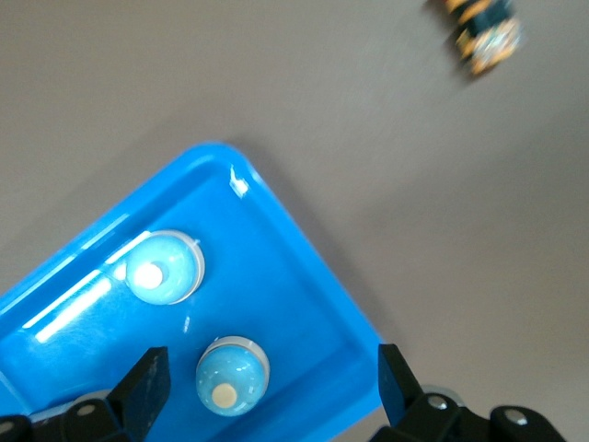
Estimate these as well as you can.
Input: Camera-to-surface at x=334, y=303 range?
Output: 0.284 metres
Input: does the surface at x=539, y=50 exceed 0.1 metres in distance from the camera
Return a boolean.
Output: true
Input: what depth is the surface at x=365, y=75 at
Output: 0.300 metres
Input: So which is further, the surface at x=474, y=380 or the surface at x=471, y=30?
Output: the surface at x=474, y=380
Input: How much distance separates the camera from the surface at x=524, y=305?
Output: 0.314 metres
Input: Any idea how far the surface at x=172, y=48 is from the surface at x=539, y=50?
Output: 0.310 metres
Input: Work out how far the surface at x=172, y=48 is from the camera's viewpoint.
Output: 0.302 metres
